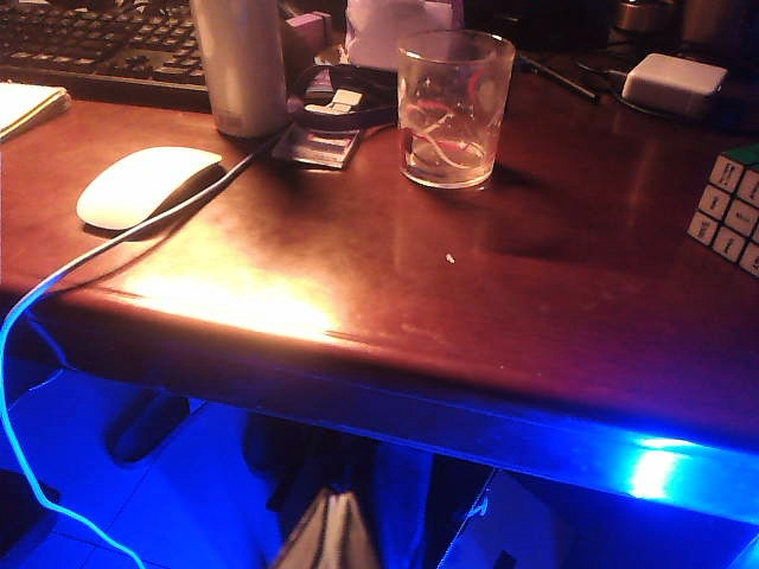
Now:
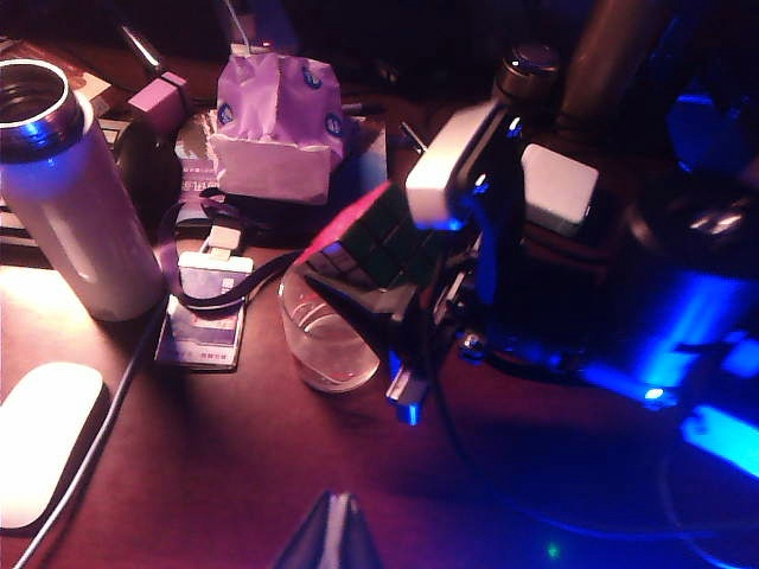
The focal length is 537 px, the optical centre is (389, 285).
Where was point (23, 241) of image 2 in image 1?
[179, 85]
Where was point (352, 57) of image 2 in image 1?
[475, 24]
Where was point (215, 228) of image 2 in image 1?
[339, 91]
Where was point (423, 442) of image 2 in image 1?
[536, 226]
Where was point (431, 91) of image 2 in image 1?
[548, 45]
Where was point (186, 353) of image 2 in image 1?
[300, 153]
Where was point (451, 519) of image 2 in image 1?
[569, 278]
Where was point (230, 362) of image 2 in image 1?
[340, 163]
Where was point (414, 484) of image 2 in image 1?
[525, 250]
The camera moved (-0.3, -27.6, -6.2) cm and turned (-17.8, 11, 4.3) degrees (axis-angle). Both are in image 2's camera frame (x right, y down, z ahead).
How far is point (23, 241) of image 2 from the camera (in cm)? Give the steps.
Same point in image 1: (179, 85)
Lens distortion: small
Corrected for the turn = (179, 85) rotated by (17.8, -11, -4.3) degrees = (-40, -152)
Disparity in y = -152 - 241 = -393 px
Pixels from centre = -152 - 285 = -437 px
Depth = (focal length * move down - pixels from centre * move ahead) / disparity = (537 * (-27.6) - (-437) * (-6.2)) / (-393) = (-14821.2 - 2709.4) / (-393) = -17530.6 / (-393) = 44.6 cm
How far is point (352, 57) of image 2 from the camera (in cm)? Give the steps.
Same point in image 1: (475, 24)
Lens distortion: small
Corrected for the turn = (475, 24) rotated by (17.8, -11, -4.3) degrees = (347, -228)
Disparity in y = -228 - 57 = -285 px
Pixels from centre = -228 - 285 = -513 px
Depth = (focal length * move down - pixels from centre * move ahead) / disparity = (537 * (-27.6) - (-513) * (-6.2)) / (-285) = (-14821.2 - 3180.6) / (-285) = -18001.8 / (-285) = 63.2 cm
